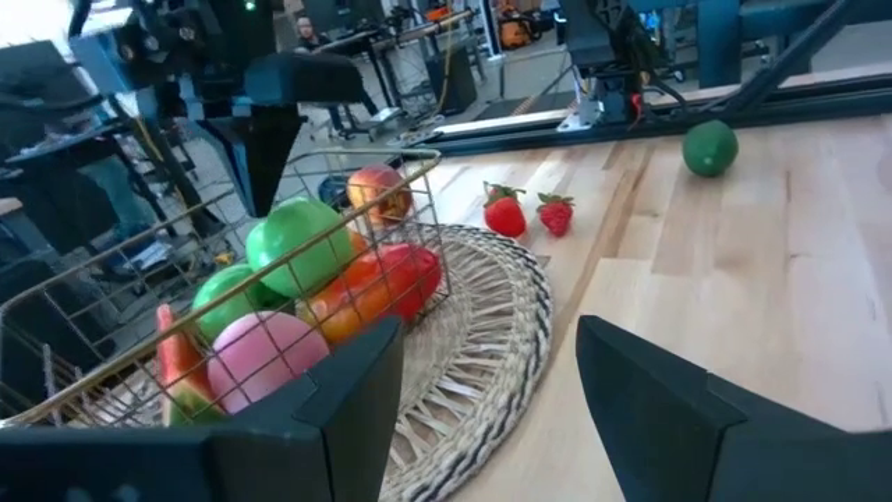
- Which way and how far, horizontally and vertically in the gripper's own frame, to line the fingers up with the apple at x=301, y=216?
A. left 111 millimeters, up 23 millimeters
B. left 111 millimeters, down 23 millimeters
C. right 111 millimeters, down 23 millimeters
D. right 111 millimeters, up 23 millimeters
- B.
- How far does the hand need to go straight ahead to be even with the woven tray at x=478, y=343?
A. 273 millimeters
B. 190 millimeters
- B.
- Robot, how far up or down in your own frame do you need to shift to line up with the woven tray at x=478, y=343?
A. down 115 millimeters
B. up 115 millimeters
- A.
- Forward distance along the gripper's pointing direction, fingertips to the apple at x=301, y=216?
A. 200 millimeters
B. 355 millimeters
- A.
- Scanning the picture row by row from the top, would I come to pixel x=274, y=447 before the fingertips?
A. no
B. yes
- A.
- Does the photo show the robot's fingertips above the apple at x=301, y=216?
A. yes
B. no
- B.
